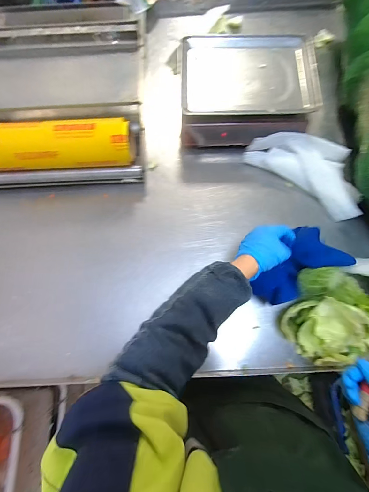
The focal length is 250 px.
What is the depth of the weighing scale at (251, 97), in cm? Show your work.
Edge pixels: (181, 90), (321, 90)
Physical size ≈ 37.4 cm
Apparent size = 321 − 181 = 140 px
Distance from the camera = focal length × physical size ÷ apparent size = 250 × 37.4 ÷ 140 = 66.8 cm
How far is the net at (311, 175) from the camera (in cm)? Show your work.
Edge pixels: (250, 143), (361, 213)
Physical size ≈ 32.4 cm
Apparent size = √((361 − 250)² + (213 − 143)²) = 131 px
Distance from the camera = focal length × physical size ÷ apparent size = 250 × 32.4 ÷ 131 = 61.8 cm
